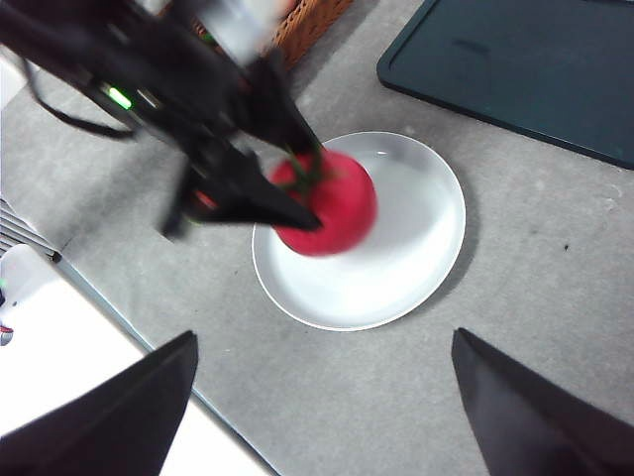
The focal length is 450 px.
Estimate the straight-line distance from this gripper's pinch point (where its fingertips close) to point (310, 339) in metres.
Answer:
0.25

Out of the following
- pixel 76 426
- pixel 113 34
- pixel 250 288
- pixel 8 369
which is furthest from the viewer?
pixel 8 369

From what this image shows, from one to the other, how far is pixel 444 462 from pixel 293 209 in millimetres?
195

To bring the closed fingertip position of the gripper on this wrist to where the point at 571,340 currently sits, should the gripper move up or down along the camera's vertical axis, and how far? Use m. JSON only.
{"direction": "down", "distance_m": 0.041}

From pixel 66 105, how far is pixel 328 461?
1.971ft

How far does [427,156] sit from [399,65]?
0.415 ft

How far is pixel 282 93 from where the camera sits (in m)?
0.28

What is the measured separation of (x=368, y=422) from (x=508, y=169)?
0.23 m

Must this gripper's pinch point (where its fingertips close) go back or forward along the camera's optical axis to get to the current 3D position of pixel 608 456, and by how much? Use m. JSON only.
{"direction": "back", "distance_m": 0.057}

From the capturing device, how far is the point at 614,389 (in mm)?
283

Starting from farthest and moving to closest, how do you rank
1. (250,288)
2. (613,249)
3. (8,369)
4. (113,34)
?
(8,369)
(250,288)
(613,249)
(113,34)

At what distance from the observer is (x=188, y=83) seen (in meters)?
0.23

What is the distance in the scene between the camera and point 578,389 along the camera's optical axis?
29.0cm

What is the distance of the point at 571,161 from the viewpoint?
1.168ft

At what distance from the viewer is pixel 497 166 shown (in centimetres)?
37.5

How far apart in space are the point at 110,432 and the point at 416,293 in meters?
0.29

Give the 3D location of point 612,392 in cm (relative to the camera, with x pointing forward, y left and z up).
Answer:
(28.3, -18.2, -9.8)

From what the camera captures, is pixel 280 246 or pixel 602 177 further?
pixel 280 246

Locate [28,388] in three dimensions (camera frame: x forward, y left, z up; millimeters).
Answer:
(444, 294, -150)

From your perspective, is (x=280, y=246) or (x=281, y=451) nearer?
(x=281, y=451)

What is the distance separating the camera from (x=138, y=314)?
437mm

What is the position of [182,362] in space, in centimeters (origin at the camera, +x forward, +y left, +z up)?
(11.0, 3.5, -3.1)

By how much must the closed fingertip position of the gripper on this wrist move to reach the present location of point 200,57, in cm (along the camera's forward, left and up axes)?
(11.0, 6.6, 12.3)

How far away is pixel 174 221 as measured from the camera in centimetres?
26.1

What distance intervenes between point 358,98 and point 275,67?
0.20m

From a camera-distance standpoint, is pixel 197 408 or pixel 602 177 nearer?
pixel 602 177

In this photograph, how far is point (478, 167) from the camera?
0.38 metres
